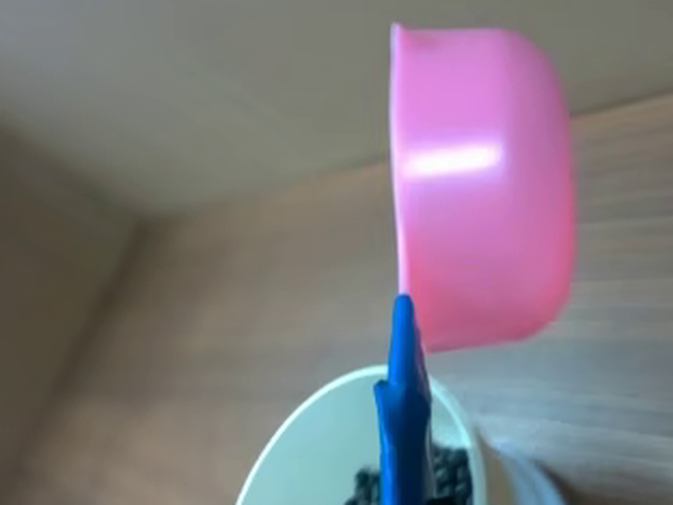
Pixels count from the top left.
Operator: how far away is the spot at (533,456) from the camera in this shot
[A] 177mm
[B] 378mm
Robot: B
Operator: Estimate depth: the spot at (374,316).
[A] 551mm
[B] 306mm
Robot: A
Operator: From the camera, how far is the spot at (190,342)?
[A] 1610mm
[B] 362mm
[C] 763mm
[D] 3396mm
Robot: C
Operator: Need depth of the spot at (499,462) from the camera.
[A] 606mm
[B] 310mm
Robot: B
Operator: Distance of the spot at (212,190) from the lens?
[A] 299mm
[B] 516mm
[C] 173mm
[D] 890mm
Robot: D
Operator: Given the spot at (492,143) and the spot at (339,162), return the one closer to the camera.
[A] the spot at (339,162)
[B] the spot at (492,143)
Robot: B
